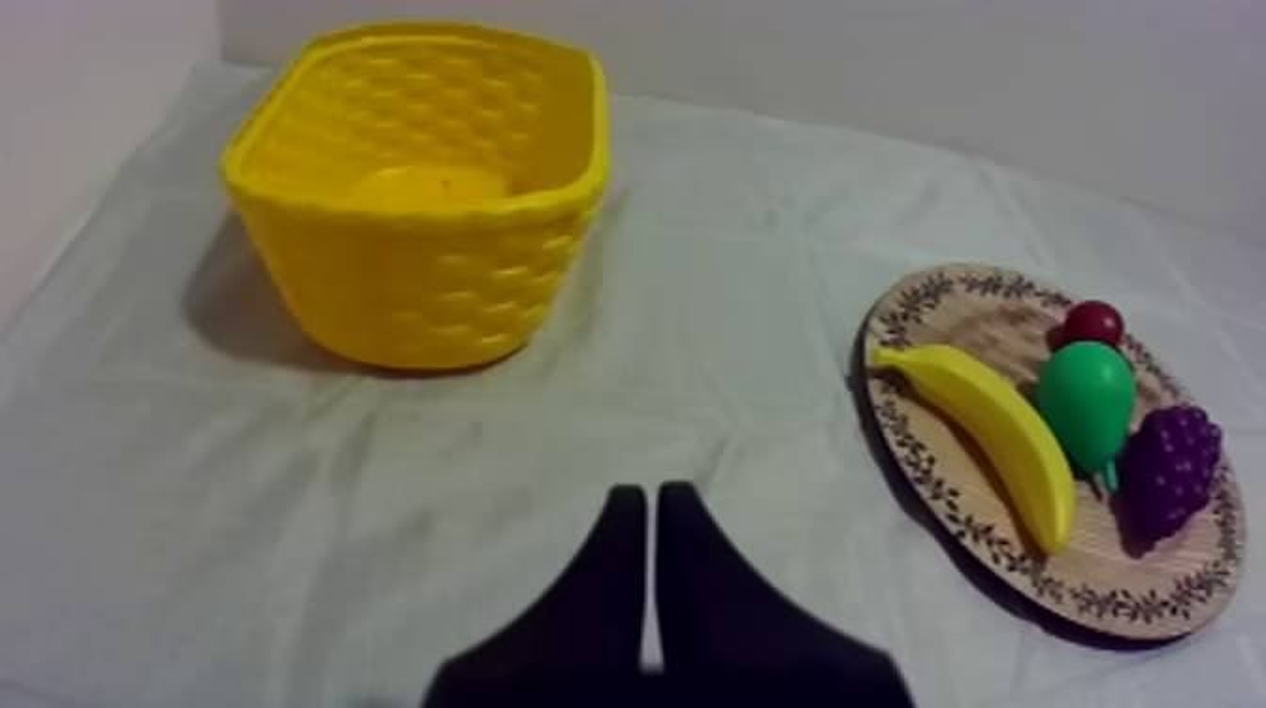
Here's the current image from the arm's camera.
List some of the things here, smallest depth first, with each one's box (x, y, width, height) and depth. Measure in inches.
- purple grape bunch: [1119, 405, 104, 139], 14.1 in
- yellow banana: [870, 345, 204, 209], 14.2 in
- green toy fruit: [1038, 341, 98, 150], 15.3 in
- red toy fruit: [1061, 301, 64, 47], 18.2 in
- yellow basket: [222, 24, 387, 345], 19.2 in
- round patterned plate: [863, 266, 382, 372], 19.7 in

